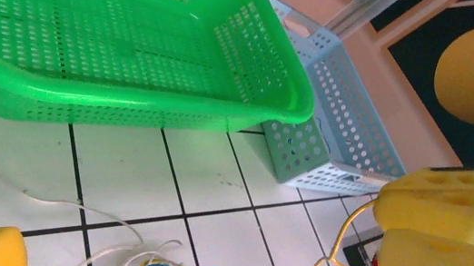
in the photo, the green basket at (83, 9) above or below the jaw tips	above
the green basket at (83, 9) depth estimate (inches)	15.5
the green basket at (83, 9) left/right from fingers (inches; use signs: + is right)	-5.0
